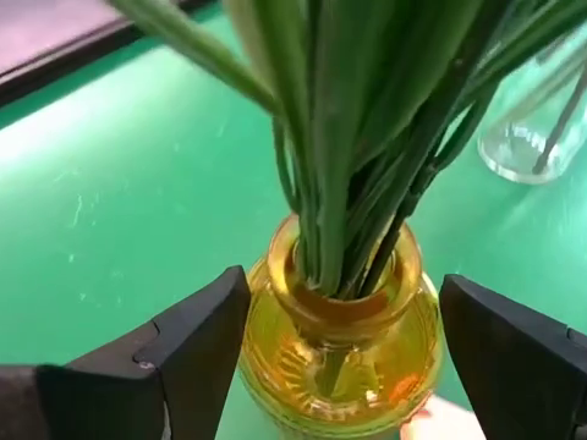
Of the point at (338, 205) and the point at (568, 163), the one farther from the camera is the point at (568, 163).
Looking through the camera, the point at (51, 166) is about 10.8 inches away.
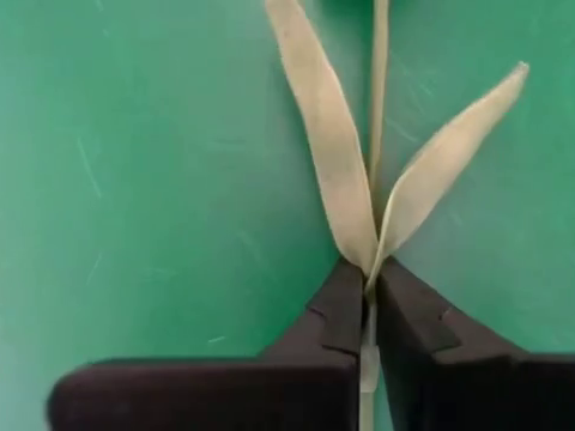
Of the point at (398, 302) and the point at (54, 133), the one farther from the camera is the point at (54, 133).
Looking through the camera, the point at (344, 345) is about 2.4 inches away.
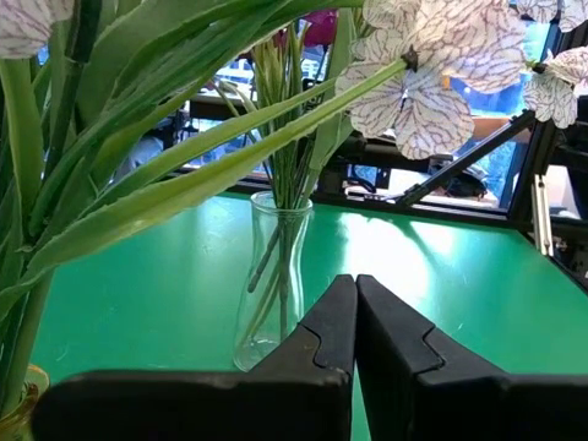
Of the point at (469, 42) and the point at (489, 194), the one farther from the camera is the point at (489, 194).
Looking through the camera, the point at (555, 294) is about 20.4 inches away.
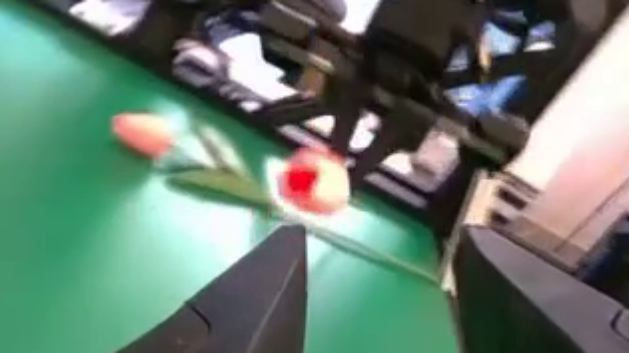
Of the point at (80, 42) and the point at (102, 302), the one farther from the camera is the point at (80, 42).
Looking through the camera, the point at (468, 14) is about 14.6 inches away.
